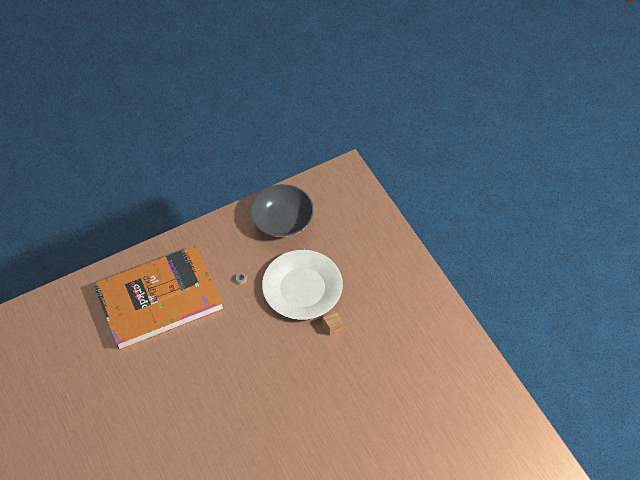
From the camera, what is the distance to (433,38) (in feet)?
10.377

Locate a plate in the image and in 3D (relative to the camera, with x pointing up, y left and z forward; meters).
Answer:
[302, 284], at (-0.087, 0.034, 1.964)

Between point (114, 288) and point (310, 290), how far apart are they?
0.378m

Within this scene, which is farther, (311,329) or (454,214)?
(454,214)

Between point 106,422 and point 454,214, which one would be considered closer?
point 106,422

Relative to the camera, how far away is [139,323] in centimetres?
189.6

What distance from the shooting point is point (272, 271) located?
196.8cm

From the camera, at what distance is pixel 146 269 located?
1.959m

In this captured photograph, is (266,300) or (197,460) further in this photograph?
(266,300)

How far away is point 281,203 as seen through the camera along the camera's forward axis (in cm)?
206.5

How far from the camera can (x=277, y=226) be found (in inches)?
80.18

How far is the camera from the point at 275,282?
6.432 feet

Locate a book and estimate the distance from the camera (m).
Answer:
[158, 297], 1.926 m

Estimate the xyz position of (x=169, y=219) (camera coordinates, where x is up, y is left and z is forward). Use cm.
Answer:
(5.7, 41.9, 279.4)

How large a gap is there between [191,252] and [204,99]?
114.3cm

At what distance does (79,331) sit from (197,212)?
0.936 meters

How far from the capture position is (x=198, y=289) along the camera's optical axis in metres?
1.935

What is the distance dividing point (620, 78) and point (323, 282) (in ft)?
5.076

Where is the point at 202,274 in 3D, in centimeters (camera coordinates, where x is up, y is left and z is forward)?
(-6.7, 22.8, 195.3)
